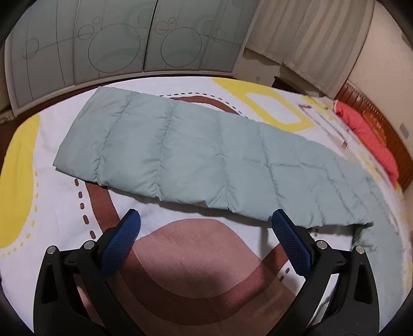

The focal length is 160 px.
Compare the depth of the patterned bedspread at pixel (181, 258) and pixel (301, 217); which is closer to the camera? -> The patterned bedspread at pixel (181, 258)
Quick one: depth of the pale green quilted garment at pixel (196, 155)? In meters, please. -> 0.134 meters
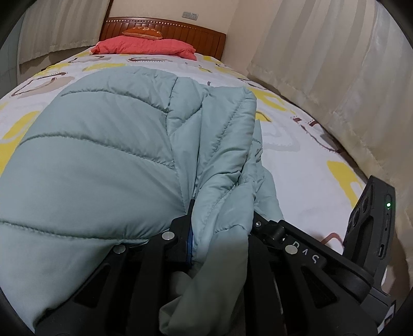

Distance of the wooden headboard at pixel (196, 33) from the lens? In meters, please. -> 1.250 meters
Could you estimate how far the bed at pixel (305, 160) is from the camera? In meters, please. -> 0.321 meters
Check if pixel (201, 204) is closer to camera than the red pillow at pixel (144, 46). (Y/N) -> Y
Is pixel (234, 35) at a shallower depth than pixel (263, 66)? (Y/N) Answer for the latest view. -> N
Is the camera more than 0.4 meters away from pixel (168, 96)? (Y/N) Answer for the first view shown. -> N
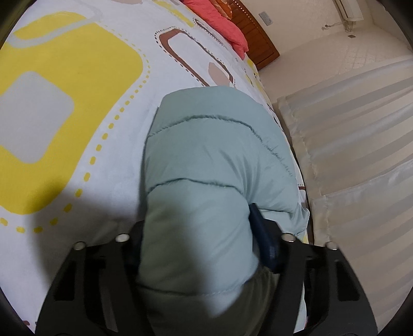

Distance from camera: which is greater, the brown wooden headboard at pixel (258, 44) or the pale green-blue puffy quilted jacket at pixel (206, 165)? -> The brown wooden headboard
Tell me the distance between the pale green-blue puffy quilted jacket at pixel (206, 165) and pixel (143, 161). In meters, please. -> 0.056 meters
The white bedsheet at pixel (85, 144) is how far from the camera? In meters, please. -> 0.084 meters
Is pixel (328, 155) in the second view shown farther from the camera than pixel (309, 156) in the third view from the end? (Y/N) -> Y
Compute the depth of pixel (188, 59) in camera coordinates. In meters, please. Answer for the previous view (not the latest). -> 0.999 meters
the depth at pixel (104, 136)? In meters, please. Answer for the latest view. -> 0.098 meters
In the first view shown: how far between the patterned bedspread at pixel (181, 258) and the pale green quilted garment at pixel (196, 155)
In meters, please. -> 0.082 meters
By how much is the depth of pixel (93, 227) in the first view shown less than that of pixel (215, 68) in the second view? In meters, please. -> 0.866 meters
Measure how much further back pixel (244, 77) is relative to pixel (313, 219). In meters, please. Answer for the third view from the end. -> 1.890 meters
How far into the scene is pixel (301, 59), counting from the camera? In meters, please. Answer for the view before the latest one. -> 0.587 meters
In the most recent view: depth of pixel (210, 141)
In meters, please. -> 0.105 meters
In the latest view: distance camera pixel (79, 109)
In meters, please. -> 0.083 meters
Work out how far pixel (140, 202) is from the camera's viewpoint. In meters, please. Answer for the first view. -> 0.108 meters
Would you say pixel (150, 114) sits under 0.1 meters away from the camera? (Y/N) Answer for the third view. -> N
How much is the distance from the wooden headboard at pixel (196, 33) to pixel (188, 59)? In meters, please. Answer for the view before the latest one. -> 0.657 meters
